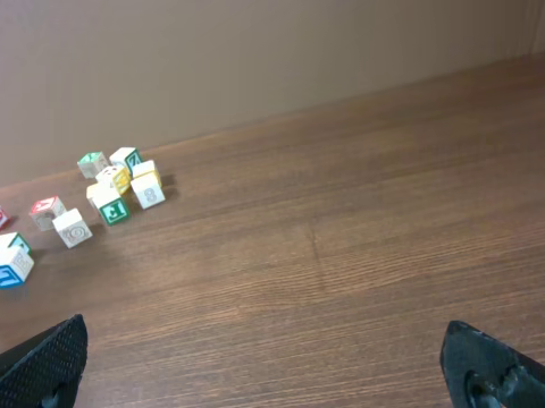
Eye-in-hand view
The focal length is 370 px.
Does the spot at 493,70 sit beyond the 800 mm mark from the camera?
No
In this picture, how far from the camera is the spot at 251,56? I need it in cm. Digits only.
55.7
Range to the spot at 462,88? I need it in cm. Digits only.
55.9
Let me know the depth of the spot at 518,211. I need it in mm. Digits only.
335
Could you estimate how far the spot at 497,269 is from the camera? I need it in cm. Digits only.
29.0
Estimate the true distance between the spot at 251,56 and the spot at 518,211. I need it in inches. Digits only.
16.1
